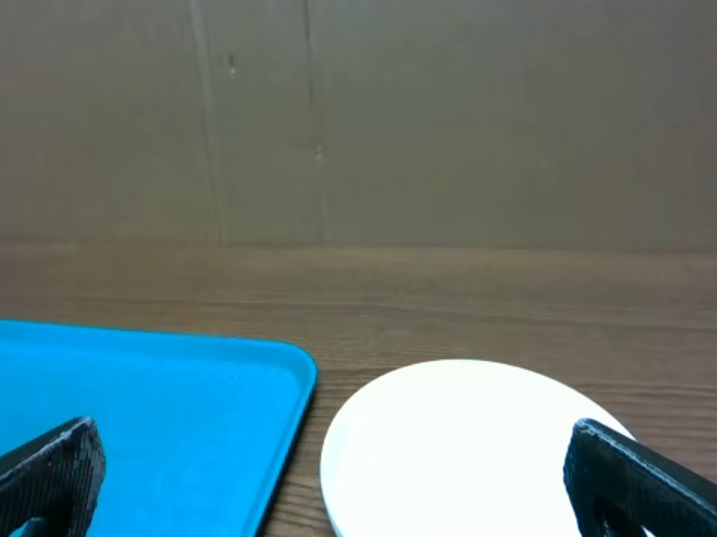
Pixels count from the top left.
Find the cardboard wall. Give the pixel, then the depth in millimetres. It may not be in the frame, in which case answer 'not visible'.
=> [336, 118], 589 millimetres
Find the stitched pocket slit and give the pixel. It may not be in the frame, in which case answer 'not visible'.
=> not visible
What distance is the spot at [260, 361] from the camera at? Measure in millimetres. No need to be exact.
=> 420 millimetres
